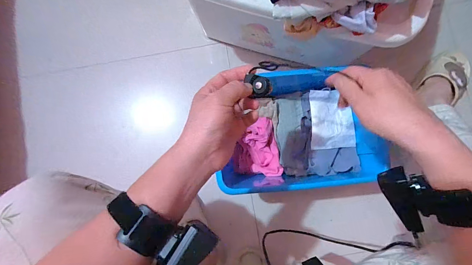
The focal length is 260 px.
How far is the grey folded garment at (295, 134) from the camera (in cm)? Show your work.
Edges: (293, 96), (293, 175)
Real size ≈ 17.6 cm
Size in the image = 175 − 96 = 79 px
Depth = focal length × real size ÷ size in the image = 260 × 17.6 ÷ 79 = 57.9 cm
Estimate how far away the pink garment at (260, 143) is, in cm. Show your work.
Edges: (265, 117), (265, 176)
Real size ≈ 13.8 cm
Size in the image = 176 − 117 = 59 px
Depth = focal length × real size ÷ size in the image = 260 × 13.8 ÷ 59 = 60.8 cm
